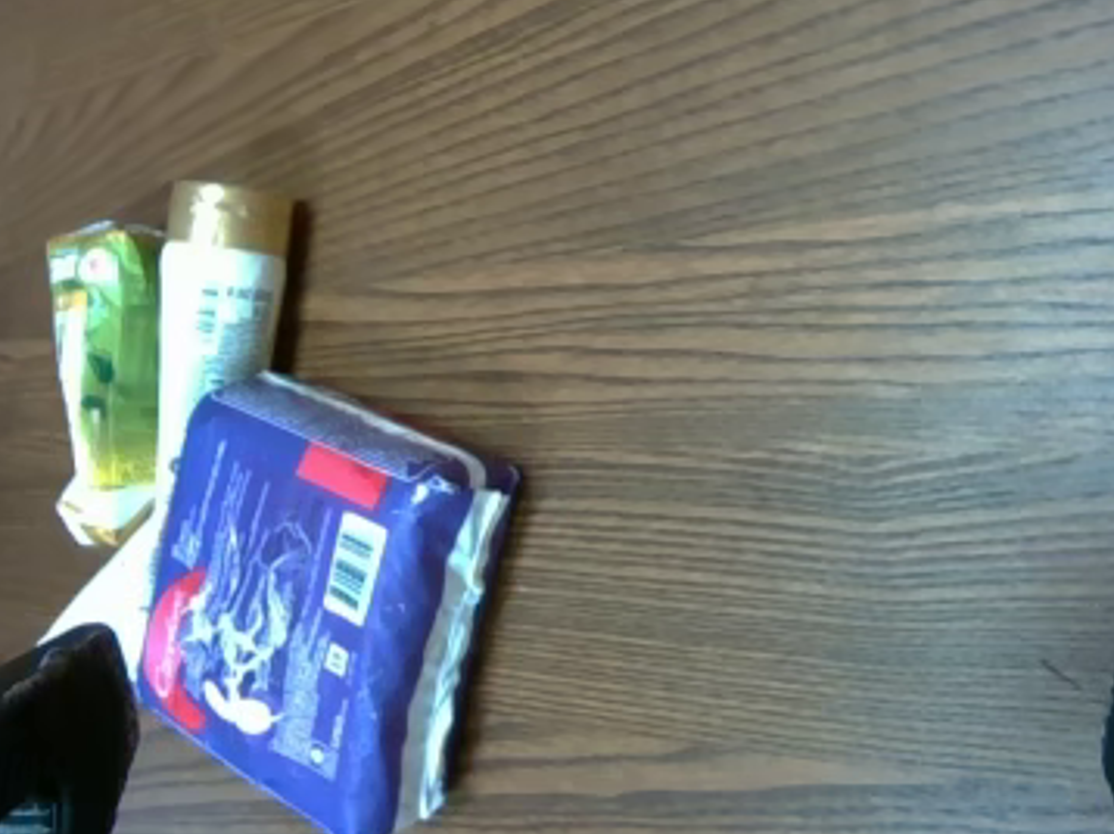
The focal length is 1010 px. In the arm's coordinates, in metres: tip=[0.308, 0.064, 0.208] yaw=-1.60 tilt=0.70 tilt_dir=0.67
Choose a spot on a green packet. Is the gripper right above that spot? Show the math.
Green packet: pixel (101, 256)
Spot straight below the gripper: (981, 494)
Error right in the picture ~ -0.345 m
Error up in the picture ~ 0.086 m
Picture right, in the arm's axes = (cos(yaw), sin(yaw)) = (cos(-1.60), sin(-1.60)) = (-0.029, -1.000)
Picture up, in the arm's axes = (-sin(yaw), cos(yaw)) = (1.000, -0.029)
Move = error right * picture right + error up * picture up = -0.345 * (-0.029, -1.000) + 0.086 * (1.000, -0.029) = (0.096, 0.343) m
Goal = tip + move = (0.308, 0.064) + (0.096, 0.343) = (0.404, 0.407) m
Length of the move = sqrt(0.096**2 + 0.343**2) = 0.356 m
Lined up (within 0.02 m)? 0.356 >= 0.02, so no
